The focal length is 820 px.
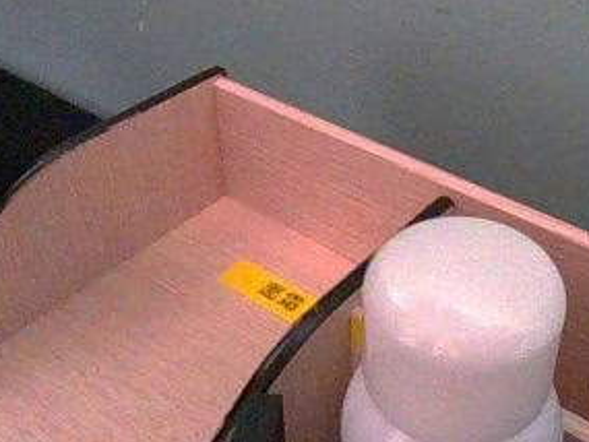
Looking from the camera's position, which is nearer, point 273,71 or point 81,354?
point 81,354

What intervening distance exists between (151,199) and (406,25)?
0.13 metres

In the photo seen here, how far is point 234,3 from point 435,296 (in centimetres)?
31.5

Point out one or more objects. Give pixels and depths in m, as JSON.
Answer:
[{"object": "bottle", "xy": [455, 391], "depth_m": 0.135}]

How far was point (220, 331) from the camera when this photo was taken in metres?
0.28

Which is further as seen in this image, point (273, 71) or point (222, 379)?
point (273, 71)

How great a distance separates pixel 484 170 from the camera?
1.194ft

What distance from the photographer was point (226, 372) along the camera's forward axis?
0.880 ft

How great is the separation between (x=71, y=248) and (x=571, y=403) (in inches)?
6.95

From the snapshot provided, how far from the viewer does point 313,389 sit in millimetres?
226

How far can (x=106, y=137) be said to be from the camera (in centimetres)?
28.2

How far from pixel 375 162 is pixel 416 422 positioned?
136 millimetres

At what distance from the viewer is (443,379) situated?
134 mm

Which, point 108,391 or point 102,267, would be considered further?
point 102,267

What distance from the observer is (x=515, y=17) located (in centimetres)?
31.1

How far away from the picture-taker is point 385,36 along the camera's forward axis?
36.3 centimetres

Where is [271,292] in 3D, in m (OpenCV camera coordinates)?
(-0.007, 0.025, 0.295)

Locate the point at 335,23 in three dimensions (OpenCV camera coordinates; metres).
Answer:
(0.020, -0.093, 0.379)
